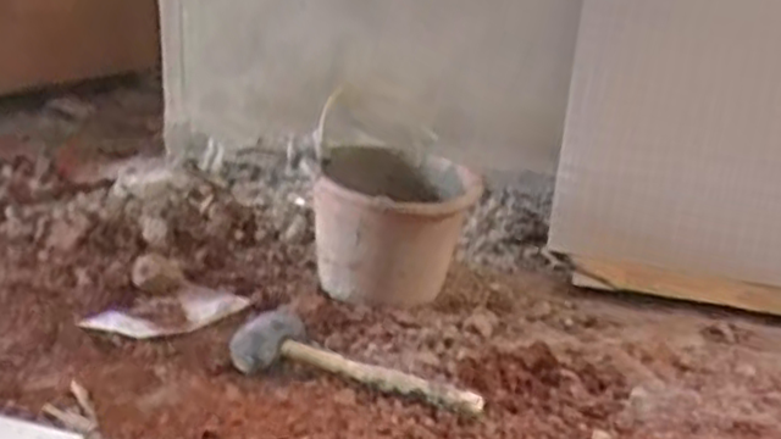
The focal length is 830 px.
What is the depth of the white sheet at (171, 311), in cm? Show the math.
Endpoints: (76, 325), (251, 301)
Physical size ≈ 24.5 cm
Apparent size = √((251 - 76)² + (325 - 301)²) = 177 px
Depth = focal length · physical size / apparent size = 830 · 24.5 / 177 = 114.9 cm
